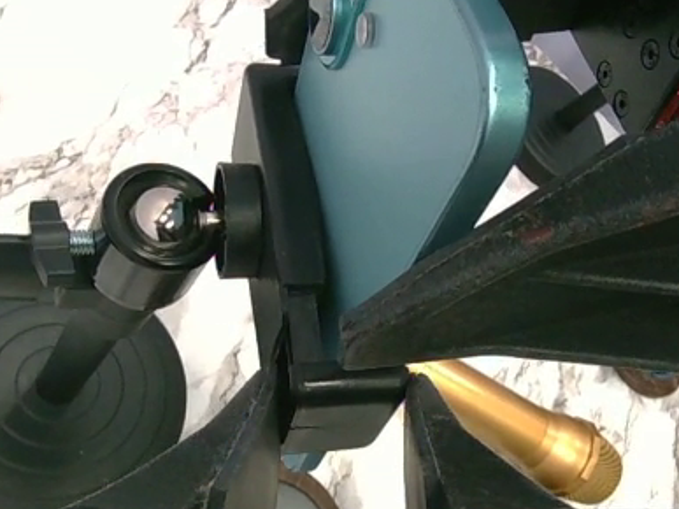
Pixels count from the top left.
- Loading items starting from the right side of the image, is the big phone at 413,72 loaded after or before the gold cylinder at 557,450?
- After
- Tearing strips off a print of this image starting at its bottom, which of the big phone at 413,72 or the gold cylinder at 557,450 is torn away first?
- The gold cylinder
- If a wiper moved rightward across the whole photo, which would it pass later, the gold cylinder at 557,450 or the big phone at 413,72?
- The gold cylinder
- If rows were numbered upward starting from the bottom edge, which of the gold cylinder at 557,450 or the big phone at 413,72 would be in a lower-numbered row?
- The gold cylinder
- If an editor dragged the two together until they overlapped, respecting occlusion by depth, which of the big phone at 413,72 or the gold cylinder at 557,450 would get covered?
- The gold cylinder
